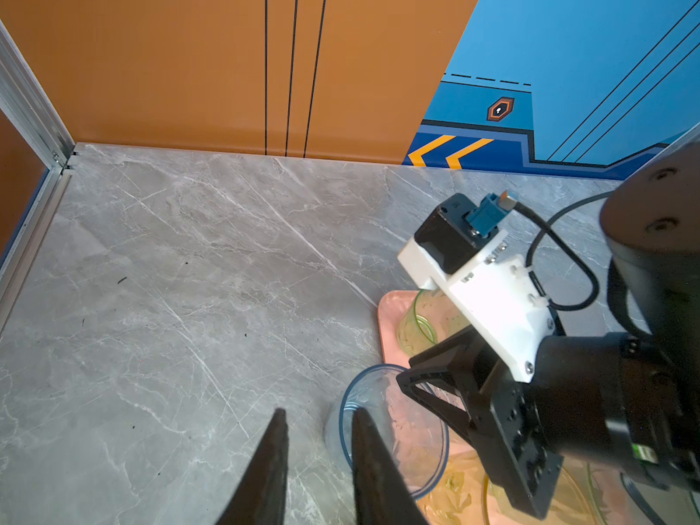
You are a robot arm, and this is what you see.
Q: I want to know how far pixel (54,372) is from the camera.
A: 288 millimeters.
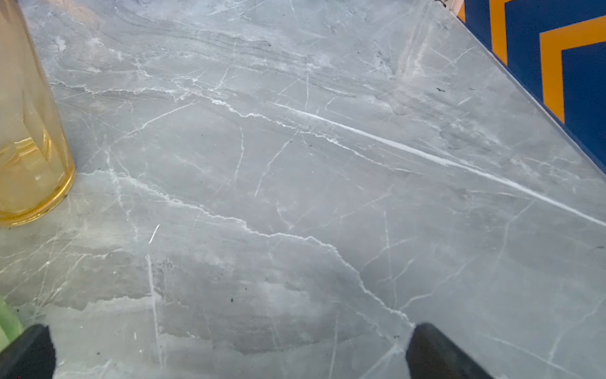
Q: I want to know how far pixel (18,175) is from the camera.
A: 157 millimeters.
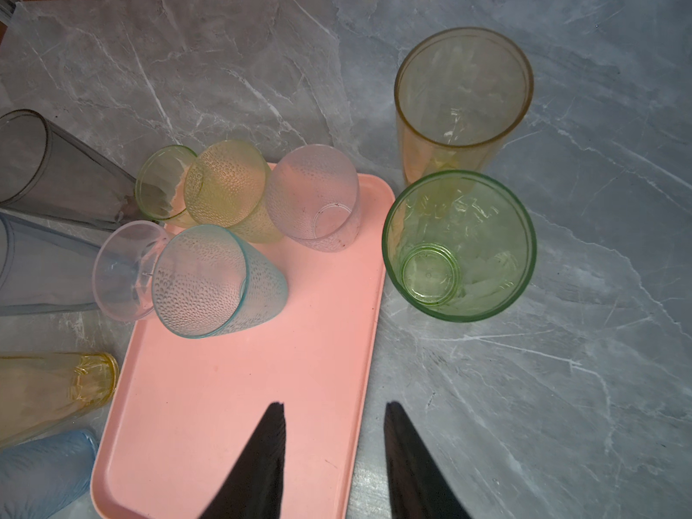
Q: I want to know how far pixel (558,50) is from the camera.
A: 325 millimeters.
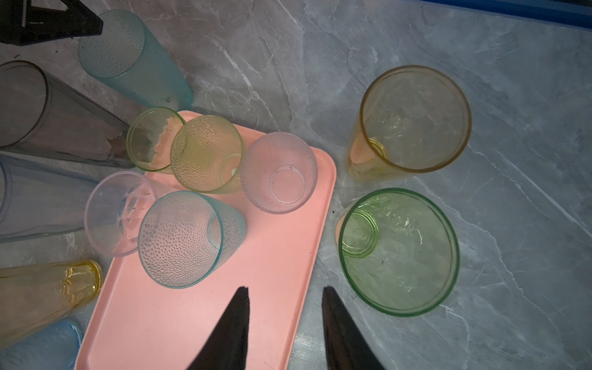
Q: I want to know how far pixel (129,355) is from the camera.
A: 283 millimeters.
